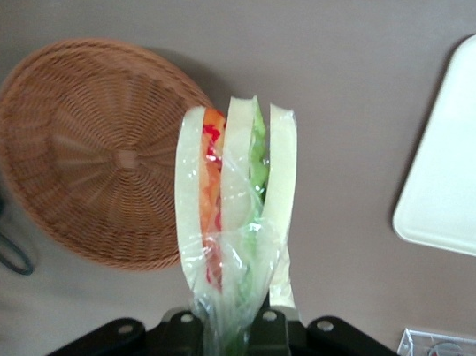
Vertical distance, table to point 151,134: 15 mm
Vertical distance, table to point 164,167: 16 mm
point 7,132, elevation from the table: 50 mm
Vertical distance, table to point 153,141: 16 mm
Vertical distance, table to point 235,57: 0 mm
